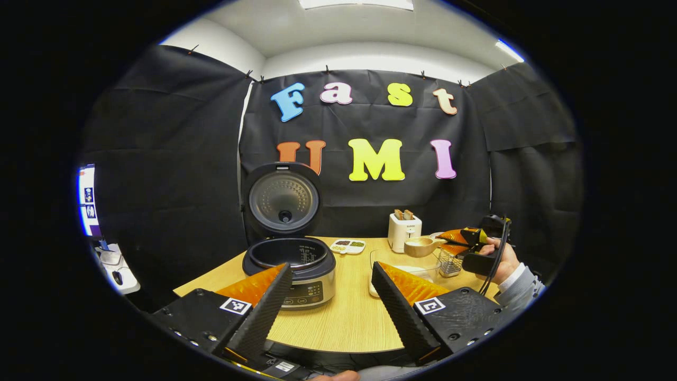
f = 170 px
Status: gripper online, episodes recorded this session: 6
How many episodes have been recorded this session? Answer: 6 episodes
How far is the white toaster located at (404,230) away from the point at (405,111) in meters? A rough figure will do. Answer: 0.84
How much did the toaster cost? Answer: Can't tell from the photo
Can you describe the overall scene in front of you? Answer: You are facing a light wooden table with an open rice cooker, a white toaster holding bread and a few other kitchen items. Behind it hangs a black curtain with colourful letters on it, and a person's hand is visible on the right. Your two gripper jaws reach in from the bottom of the view.
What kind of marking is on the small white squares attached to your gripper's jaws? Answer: Black-and-white square tag patterns
